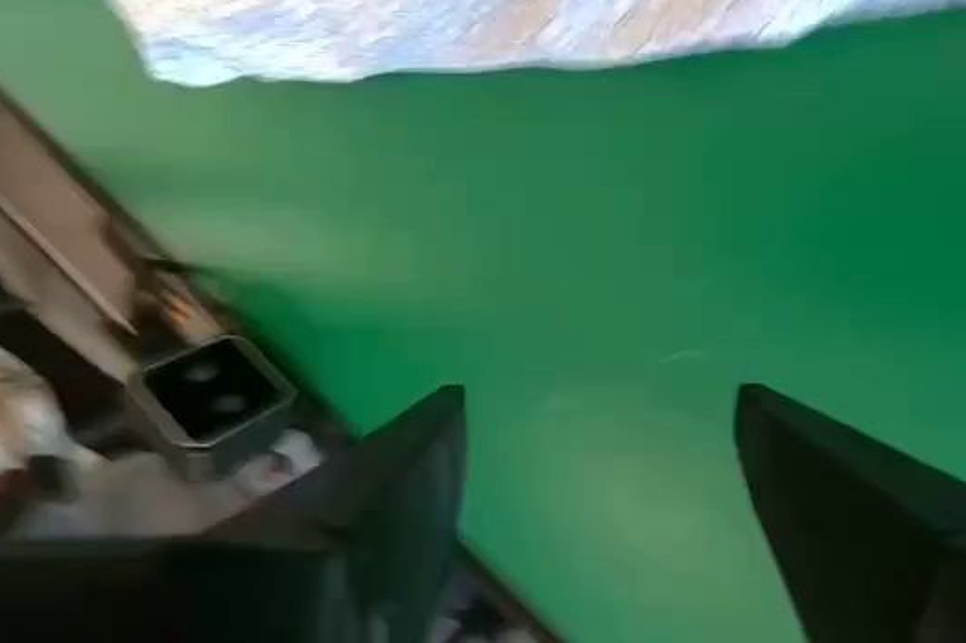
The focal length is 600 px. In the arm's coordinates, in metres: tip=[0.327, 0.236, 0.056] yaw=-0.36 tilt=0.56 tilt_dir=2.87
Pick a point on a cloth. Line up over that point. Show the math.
Cloth: pixel (565, 17)
Going straight down, the gripper lands at: (716, 310)
Gap right in the image ≈ -0.043 m
Gap up in the image ≈ 0.069 m
Image right, in the arm's axes = (cos(yaw), sin(yaw)) = (cos(-0.36), sin(-0.36)) = (0.936, -0.352)
Image up, in the arm's axes = (-sin(yaw), cos(yaw)) = (0.352, 0.936)
Move = gap right × image right + gap up × image up = -0.043 × (0.936, -0.352) + 0.069 × (0.352, 0.936) = (-0.016, 0.080) m
Goal = tip + move = (0.327, 0.236) + (-0.016, 0.080) = (0.311, 0.316) m
Distance to move = √((-0.016)² + 0.080²) = 0.082 m
Lined up already (within 0.02 m)? 0.082 ≥ 0.02, so no
